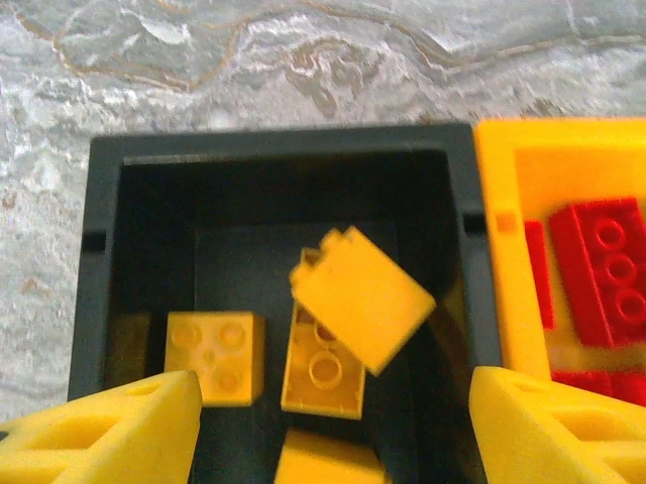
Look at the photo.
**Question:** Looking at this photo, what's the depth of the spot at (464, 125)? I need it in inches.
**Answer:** 5.0 inches

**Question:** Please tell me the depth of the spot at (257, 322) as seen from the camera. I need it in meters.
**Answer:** 0.159 meters

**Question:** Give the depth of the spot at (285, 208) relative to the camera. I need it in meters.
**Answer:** 0.171 meters

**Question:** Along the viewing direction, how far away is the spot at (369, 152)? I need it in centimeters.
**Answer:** 12.6 centimeters

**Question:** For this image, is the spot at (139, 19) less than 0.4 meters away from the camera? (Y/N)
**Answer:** Y

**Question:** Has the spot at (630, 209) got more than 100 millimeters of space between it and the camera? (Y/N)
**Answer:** Y

